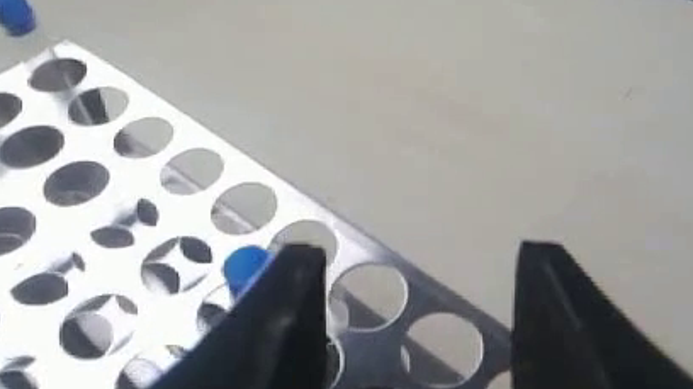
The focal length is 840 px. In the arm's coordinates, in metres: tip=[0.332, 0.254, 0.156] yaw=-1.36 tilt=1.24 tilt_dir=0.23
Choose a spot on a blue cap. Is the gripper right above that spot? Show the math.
Blue cap: pixel (7, 2)
Spot straight below the gripper: below the picture
Offset right in the picture ≈ -0.145 m
Offset up in the picture ≈ 0.170 m
Picture right, in the arm's axes = (cos(yaw), sin(yaw)) = (cos(-1.36), sin(-1.36)) = (0.209, -0.978)
Picture up, in the arm's axes = (-sin(yaw), cos(yaw)) = (0.978, 0.209)
Move = offset right × picture right + offset up × picture up = -0.145 × (0.209, -0.978) + 0.170 × (0.978, 0.209) = (0.136, 0.177) m
New position = tip + move = (0.332, 0.254) + (0.136, 0.177) = (0.468, 0.431) m
Length of the move = √(0.136² + 0.177²) = 0.223 m
Lined up (within 0.02 m)? 0.223 ≥ 0.02, so no
